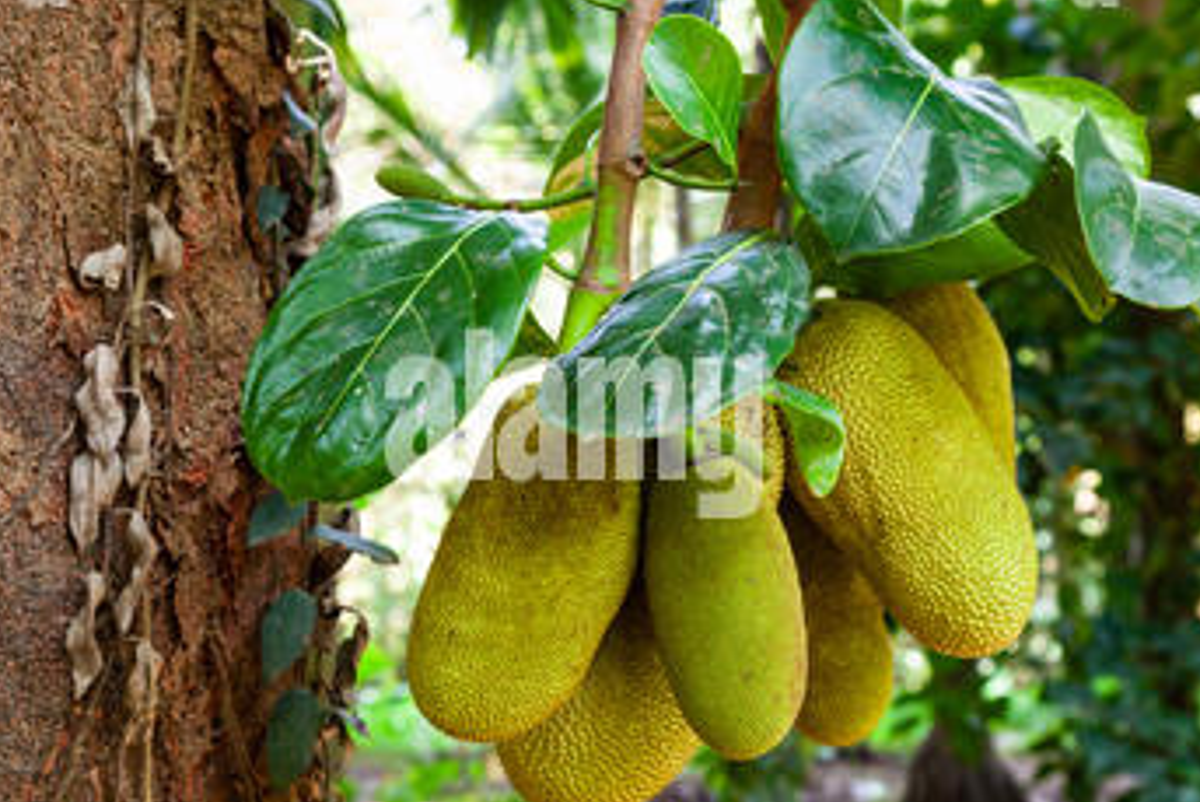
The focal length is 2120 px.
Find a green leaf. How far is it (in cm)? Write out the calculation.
Location: (386, 341)
Opposite edges: (264, 474), (509, 215)
Apparent span = √((509 - 264)² + (474 - 215)²) = 357 px
True span ≈ 29.1 cm
Distance = focal length × true span / apparent span = 2120 × 29.1 / 357 = 172.8 cm
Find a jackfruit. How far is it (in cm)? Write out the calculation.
Location: (918, 485)
Opposite edges: (834, 306), (991, 653)
Apparent span = √((991 - 834)² + (653 - 306)²) = 381 px
True span ≈ 33.6 cm
Distance = focal length × true span / apparent span = 2120 × 33.6 / 381 = 187.0 cm
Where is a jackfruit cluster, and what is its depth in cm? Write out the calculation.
Location: (732, 572)
Opposite edges: (432, 719), (1012, 432)
Apparent span = √((1012 - 432)² + (719 - 432)²) = 647 px
True span ≈ 56.7 cm
Distance = focal length × true span / apparent span = 2120 × 56.7 / 647 = 185.8 cm
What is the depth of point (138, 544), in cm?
197.0
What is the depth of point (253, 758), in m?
2.104
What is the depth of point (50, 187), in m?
1.955
